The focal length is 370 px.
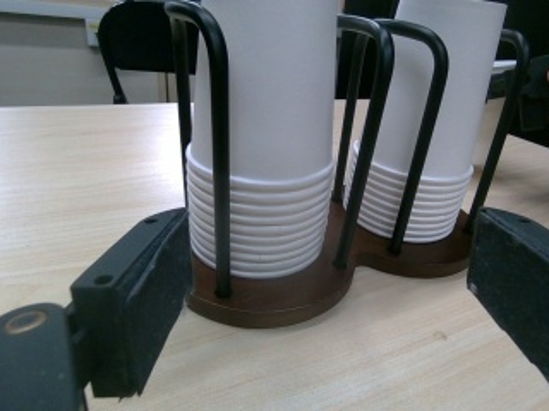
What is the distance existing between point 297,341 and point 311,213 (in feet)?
0.20

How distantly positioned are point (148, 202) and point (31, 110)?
26.4cm

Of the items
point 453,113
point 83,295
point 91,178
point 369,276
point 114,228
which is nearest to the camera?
point 83,295

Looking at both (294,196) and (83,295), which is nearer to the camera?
(83,295)

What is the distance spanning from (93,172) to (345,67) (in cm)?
133.7

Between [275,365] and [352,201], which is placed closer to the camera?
[275,365]

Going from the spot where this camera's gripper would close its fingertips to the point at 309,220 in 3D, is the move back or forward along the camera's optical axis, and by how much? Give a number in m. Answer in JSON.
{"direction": "forward", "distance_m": 0.067}

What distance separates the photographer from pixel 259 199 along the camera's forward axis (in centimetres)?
16.5

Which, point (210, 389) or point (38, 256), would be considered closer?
point (210, 389)

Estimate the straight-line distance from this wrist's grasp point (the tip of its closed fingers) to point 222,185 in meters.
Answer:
0.05

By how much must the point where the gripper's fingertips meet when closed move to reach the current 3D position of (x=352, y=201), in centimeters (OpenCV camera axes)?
(2.2, -1.0, 6.4)

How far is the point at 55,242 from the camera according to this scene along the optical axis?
220mm

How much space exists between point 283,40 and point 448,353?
6.03 inches

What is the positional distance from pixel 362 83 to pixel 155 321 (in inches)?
57.90

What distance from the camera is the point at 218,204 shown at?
0.499 feet

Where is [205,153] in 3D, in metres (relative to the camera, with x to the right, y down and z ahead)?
(-0.031, -0.023, 0.167)

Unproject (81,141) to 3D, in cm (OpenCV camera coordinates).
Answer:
(-18.2, -6.1, 36.0)

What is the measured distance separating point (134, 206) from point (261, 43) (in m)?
0.16

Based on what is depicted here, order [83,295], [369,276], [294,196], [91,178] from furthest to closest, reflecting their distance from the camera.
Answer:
1. [91,178]
2. [369,276]
3. [294,196]
4. [83,295]

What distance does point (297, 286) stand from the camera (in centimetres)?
18.3

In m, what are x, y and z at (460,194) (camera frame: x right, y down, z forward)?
(0.111, -0.007, 0.217)

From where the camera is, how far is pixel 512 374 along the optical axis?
6.19 inches

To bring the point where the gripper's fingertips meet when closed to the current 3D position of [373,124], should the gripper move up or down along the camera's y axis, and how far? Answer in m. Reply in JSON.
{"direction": "up", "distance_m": 0.043}

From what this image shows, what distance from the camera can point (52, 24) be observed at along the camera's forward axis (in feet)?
4.08

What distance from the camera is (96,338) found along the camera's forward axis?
0.221 feet

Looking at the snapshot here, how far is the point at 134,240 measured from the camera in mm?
83

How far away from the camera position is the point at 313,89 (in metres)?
0.15
